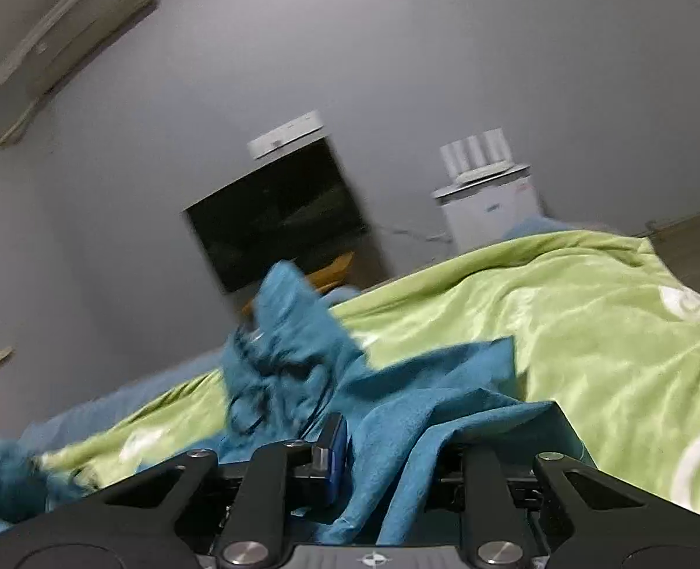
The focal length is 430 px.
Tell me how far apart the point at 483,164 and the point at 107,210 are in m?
2.209

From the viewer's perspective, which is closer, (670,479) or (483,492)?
(483,492)

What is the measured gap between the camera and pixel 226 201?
210.4 cm

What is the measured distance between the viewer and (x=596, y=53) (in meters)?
1.660

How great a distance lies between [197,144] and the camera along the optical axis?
7.142 feet

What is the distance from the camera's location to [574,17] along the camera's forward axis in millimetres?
1625

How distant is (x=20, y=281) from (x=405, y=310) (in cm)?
261.6

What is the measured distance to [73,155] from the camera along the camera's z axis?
233.6 centimetres

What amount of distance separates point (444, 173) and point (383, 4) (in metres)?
0.925

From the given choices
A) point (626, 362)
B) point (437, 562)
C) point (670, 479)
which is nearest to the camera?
point (437, 562)

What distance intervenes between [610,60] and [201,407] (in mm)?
2269

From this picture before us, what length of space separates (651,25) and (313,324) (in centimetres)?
232.3

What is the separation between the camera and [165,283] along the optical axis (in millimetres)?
2463

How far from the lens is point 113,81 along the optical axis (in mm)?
2150

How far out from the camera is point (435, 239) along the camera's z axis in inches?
82.92

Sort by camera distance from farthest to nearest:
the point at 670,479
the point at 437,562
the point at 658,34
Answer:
the point at 658,34
the point at 670,479
the point at 437,562

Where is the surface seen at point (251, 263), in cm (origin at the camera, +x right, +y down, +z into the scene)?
(-49.9, -11.0, 214.6)

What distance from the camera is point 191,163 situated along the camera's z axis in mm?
2212

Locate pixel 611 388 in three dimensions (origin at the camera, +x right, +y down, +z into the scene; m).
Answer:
(0.267, 0.103, 0.374)

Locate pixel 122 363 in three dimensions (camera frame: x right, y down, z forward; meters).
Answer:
(-1.637, 0.529, 2.748)

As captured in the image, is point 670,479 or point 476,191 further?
point 476,191

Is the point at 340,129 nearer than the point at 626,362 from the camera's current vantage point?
No

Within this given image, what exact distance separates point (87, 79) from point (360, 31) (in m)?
1.760
